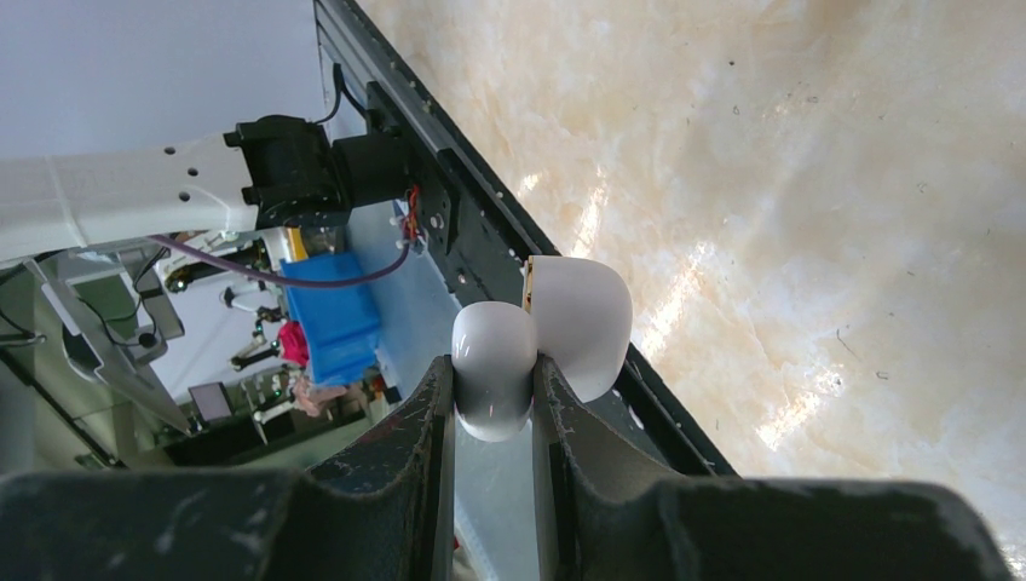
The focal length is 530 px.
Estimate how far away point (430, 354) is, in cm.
62.6
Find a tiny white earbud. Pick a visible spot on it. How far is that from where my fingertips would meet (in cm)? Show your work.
Where the fingertips would meet: at (499, 366), depth: about 14.9 cm
Tiny white earbud: at (493, 327), depth: about 12.6 cm
Ahead = object depth - fingertip depth = 12.6 - 14.9 = -2.3 cm
Right of the fingertips: about -0.1 cm
Down from the fingertips: about -1.2 cm
Straight-line distance = sqrt(ahead^2 + right^2 + down^2) = sqrt((-2.3)^2 + (-0.1)^2 + (-1.2)^2) = 2.6 cm
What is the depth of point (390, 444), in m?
0.08
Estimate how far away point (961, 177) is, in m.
0.14
